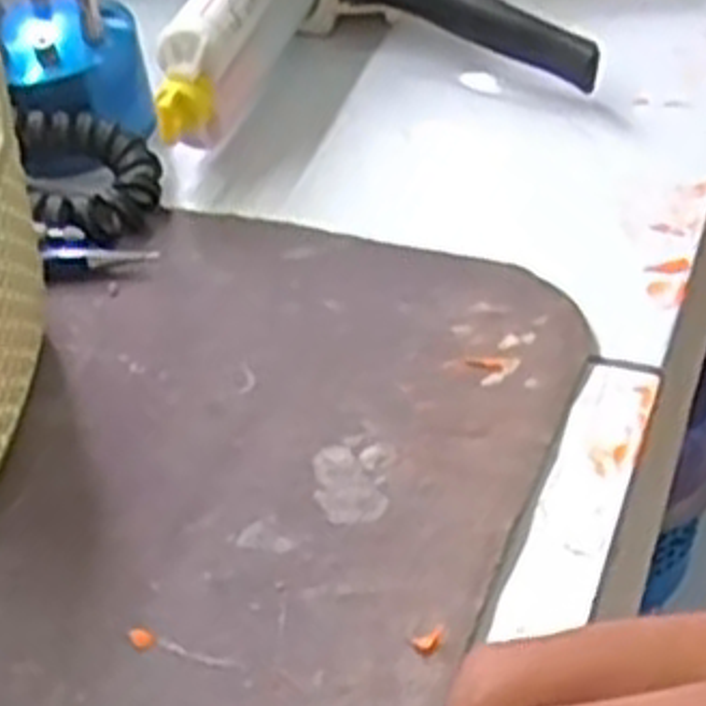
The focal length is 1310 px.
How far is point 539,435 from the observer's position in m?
0.320

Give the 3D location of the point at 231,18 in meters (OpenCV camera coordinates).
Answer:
(-0.038, -0.104, 0.409)

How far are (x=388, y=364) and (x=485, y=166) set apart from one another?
10.3cm

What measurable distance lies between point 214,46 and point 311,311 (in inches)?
3.70

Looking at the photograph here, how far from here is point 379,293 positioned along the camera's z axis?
0.370m

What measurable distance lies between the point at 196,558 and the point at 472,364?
0.297 feet

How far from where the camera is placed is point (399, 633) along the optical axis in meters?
0.280

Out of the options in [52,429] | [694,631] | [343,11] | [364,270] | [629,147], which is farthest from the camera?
[343,11]

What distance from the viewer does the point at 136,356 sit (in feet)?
1.178

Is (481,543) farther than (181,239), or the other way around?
(181,239)

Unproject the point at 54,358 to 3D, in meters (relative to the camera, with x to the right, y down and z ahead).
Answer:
(-0.082, 0.001, 0.362)

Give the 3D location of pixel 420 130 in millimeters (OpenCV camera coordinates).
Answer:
(23, -75, 441)

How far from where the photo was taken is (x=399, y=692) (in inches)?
10.61

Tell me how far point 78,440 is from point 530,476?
0.379 ft

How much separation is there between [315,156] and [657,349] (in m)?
0.146

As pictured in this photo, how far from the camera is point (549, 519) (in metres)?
0.305

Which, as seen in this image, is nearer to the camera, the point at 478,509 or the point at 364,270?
the point at 478,509

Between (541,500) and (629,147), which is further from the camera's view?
(629,147)

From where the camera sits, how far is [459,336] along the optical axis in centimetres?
35.2

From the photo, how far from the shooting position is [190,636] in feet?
0.938

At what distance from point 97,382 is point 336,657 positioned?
4.52 inches

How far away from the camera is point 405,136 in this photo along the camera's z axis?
1.433ft

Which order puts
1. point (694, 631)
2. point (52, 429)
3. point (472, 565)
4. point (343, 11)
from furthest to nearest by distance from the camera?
1. point (343, 11)
2. point (52, 429)
3. point (472, 565)
4. point (694, 631)
